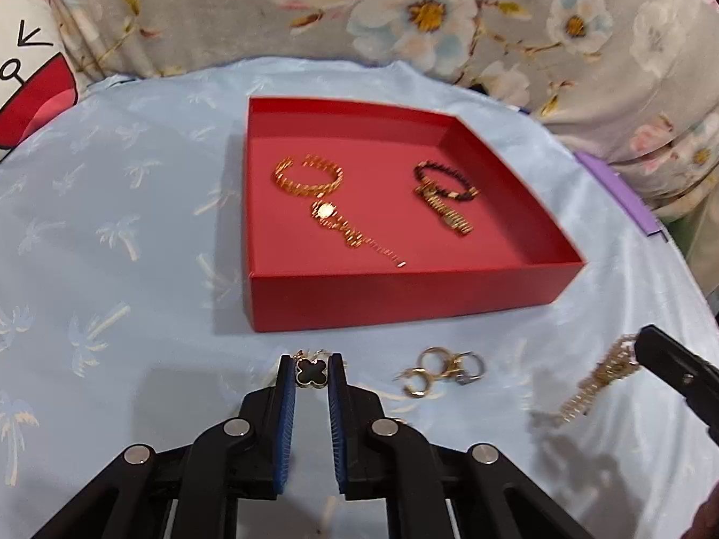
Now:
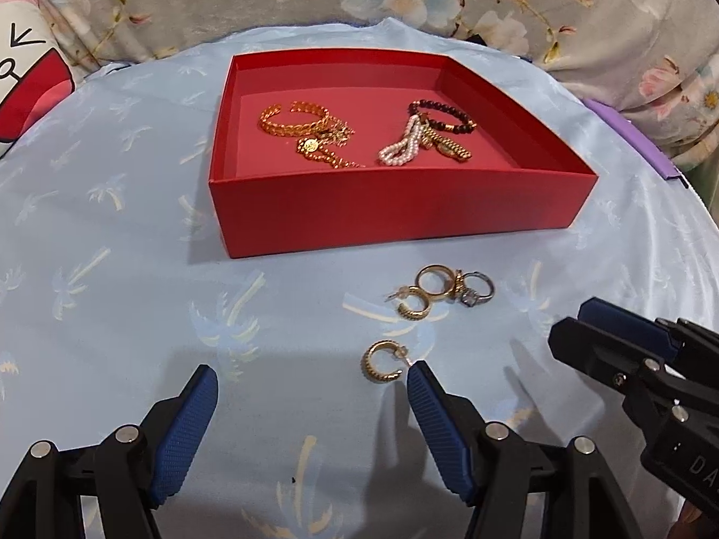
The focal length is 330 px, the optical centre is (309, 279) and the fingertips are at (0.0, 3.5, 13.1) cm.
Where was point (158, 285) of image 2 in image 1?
[185, 353]
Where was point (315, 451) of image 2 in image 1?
[337, 508]
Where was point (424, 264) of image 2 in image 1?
[426, 345]
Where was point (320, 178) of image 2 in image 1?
[349, 279]
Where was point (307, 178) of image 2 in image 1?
[338, 278]
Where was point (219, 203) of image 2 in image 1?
[256, 291]
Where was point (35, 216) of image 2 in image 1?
[40, 249]
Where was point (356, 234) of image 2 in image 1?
[370, 318]
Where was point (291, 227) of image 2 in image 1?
[316, 312]
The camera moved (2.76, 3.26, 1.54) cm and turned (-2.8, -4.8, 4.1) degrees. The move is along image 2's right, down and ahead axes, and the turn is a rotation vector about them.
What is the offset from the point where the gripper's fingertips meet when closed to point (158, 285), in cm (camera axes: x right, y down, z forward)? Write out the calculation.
In image 1: (185, 353)
Lens distortion: small
With the camera's turn undone = (185, 353) rotated by (2.8, 4.8, -4.1) degrees = (221, 342)
Parallax in x = 221 - 158 = 63 px
Pixels from centre = 221 - 309 = -88 px
Depth = (focal length * move right - pixels from centre * move ahead) / parallax = (330 * 2.76 - (-88) * 1.54) / 63 = (910.8 - (-135.52)) / 63 = 1046.32 / 63 = 16.6 cm
Right of the camera ~ -8.3 cm
Down from the camera ~ 0.3 cm
From the fingertips = (right, down, depth) - fingertips = (-8.3, 0.3, 16.6) - (0.0, 3.5, 13.1) = (-8.3, -3.2, 3.5) cm
Between the fingers? no
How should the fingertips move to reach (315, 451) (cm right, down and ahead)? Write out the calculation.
In image 1: (337, 508)
Lens distortion: too large to triangulate
Estimated depth ~ 11.2 cm
Right of the camera ~ 0.2 cm
Down from the camera ~ 6.5 cm
From the fingertips = (right, down, depth) - fingertips = (0.2, 6.5, 11.2) - (0.0, 3.5, 13.1) = (0.2, 3.0, -1.9) cm
Between the fingers? no
